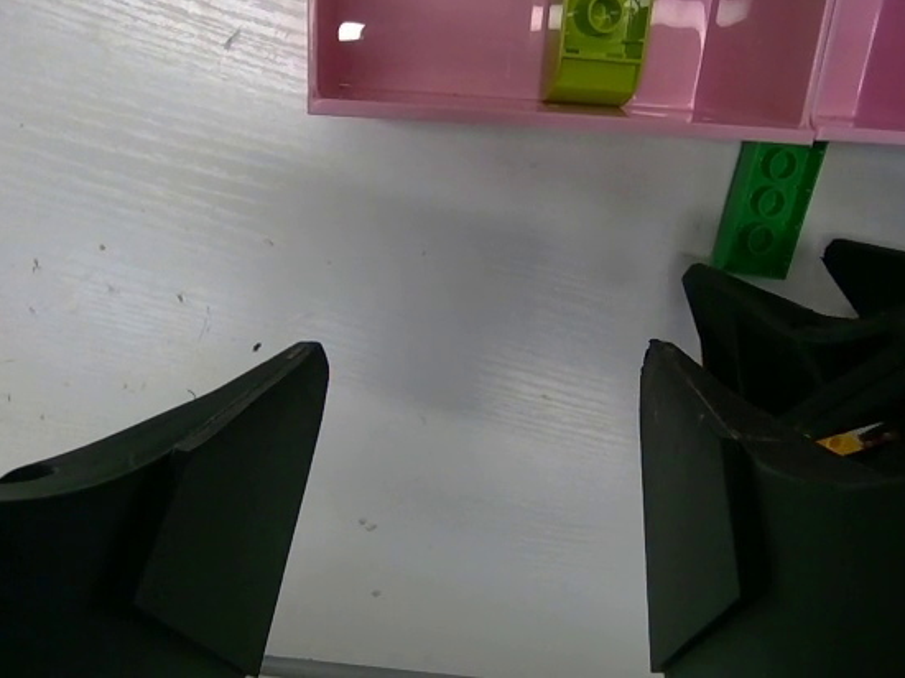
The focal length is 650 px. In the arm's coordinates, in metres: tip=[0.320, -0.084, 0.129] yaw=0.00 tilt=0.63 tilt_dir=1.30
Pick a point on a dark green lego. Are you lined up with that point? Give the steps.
Dark green lego: pixel (774, 180)
Spot straight below the gripper: (413, 250)
Gap right in the picture: about 0.150 m
Gap up in the picture: about 0.028 m
Picture right, in the arm's axes = (cos(yaw), sin(yaw)) = (cos(0.00), sin(0.00)) = (1.000, 0.000)
Picture up, in the arm's axes = (-sin(yaw), cos(yaw)) = (0.000, 1.000)
Move = gap right * picture right + gap up * picture up = 0.150 * (1.000, 0.000) + 0.028 * (0.000, 1.000) = (0.150, 0.028) m
Target = tip + move = (0.320, -0.084) + (0.150, 0.028) = (0.470, -0.056) m
Length of the move = sqrt(0.150^2 + 0.028^2) = 0.153 m
Lined up (within 0.02 m)? 0.153 >= 0.02, so no
